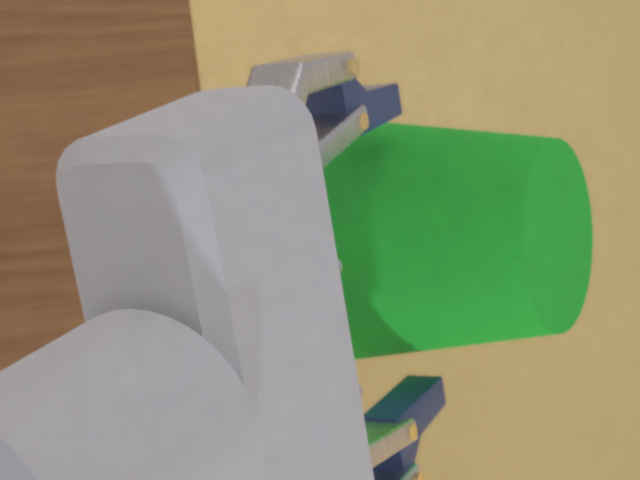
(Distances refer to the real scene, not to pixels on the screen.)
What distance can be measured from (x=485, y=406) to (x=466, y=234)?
86.3cm

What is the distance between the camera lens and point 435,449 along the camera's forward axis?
124.1 cm

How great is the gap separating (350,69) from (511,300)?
7.8 cm

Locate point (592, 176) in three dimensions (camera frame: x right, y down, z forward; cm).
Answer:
(24.0, -5.6, 131.1)

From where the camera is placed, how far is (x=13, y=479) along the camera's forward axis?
251 mm

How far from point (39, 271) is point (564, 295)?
0.639 ft

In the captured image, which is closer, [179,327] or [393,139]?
[179,327]

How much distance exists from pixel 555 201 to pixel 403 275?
0.049 meters

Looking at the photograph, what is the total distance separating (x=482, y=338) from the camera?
429 mm

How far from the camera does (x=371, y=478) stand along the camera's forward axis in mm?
378

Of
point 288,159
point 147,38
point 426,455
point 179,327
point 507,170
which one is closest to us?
point 179,327

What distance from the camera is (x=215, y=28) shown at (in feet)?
4.236

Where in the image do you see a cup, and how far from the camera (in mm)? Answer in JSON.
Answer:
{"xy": [458, 237], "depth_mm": 410}

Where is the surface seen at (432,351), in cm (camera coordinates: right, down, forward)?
(9.5, 9.4, 125.8)

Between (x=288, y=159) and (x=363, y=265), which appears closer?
(x=288, y=159)

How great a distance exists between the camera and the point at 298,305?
0.348 meters

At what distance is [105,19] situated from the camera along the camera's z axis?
54.9 centimetres

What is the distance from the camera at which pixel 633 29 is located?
4.415ft
